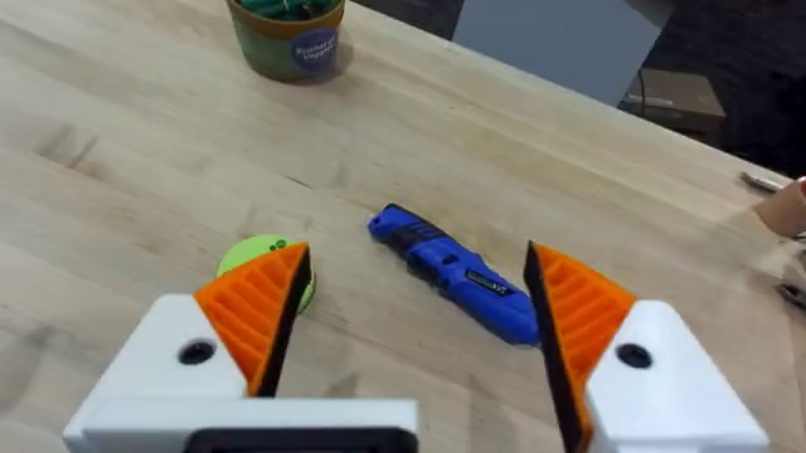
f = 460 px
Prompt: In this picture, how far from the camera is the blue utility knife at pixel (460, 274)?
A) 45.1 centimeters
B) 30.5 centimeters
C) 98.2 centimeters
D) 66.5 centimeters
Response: A

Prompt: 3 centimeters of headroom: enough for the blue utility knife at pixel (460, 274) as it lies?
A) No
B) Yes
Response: A

